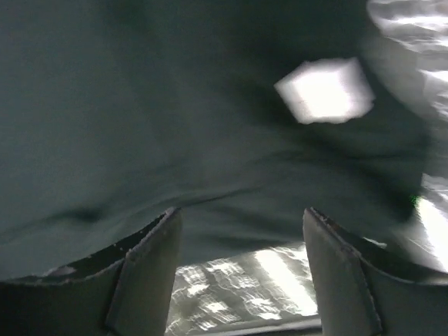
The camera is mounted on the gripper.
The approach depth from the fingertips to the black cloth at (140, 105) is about 119 millimeters.
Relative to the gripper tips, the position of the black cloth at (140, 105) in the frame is higher.
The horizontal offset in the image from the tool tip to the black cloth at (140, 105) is 83 millimeters left.
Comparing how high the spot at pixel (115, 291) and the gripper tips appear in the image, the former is lower.
